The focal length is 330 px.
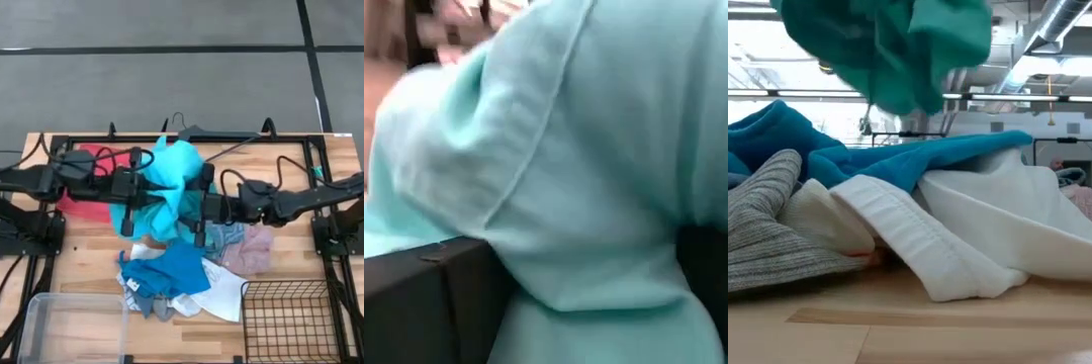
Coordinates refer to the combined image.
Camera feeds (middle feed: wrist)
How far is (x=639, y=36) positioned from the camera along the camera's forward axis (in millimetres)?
74

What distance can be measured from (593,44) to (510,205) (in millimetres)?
44

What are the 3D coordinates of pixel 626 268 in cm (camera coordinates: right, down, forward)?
(2.3, 2.4, 9.0)

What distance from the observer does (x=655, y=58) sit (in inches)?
2.93

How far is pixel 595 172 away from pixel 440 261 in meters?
0.045

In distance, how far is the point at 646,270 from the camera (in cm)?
9.0

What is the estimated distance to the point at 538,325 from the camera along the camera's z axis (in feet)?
0.305

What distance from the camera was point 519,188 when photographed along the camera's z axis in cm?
8.5

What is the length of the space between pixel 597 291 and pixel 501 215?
3.4 cm

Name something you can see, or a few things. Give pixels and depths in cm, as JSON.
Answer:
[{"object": "turquoise cloth", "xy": [595, 302], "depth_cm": 8.9}]

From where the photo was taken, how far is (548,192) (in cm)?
8.6

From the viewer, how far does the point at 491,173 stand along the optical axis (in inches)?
3.43

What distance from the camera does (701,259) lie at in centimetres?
8.9

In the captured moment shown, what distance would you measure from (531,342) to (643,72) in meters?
0.077

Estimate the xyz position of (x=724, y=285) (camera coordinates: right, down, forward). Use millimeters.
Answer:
(46, 27, 81)
